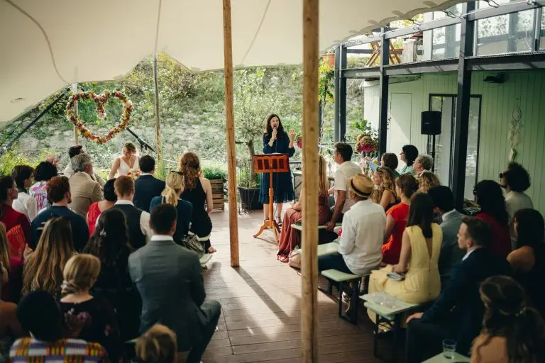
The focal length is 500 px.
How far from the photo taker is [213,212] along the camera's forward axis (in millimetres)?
9602

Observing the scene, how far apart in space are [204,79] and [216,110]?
4.20ft

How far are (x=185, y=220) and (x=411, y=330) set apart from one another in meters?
2.52

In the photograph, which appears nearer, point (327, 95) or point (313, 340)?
point (313, 340)

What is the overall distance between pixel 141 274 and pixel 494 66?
504 centimetres

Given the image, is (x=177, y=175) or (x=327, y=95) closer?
(x=177, y=175)

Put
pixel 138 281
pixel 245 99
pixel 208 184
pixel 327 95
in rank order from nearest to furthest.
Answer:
1. pixel 138 281
2. pixel 208 184
3. pixel 327 95
4. pixel 245 99

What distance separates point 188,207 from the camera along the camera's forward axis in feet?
16.9

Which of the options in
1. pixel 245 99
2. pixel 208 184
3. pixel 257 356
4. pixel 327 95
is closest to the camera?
pixel 257 356

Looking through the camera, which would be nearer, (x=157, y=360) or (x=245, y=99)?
(x=157, y=360)

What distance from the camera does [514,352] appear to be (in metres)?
2.52

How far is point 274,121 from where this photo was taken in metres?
7.78

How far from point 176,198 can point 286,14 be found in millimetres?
3667

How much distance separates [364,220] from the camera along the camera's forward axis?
4621 millimetres

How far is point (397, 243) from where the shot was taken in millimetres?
4895

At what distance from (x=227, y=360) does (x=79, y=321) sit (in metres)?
1.63

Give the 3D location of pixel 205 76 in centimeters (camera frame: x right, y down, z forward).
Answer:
(-254, -397, 1886)

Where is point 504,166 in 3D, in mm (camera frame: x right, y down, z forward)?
(4247, -266, 9094)

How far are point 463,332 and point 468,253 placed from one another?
529 mm

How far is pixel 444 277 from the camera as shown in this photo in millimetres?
4340

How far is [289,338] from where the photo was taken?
4.46 m

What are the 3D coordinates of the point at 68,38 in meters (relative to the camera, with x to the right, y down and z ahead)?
(-2.56, -1.80, 6.25)

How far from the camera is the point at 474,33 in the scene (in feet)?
21.5
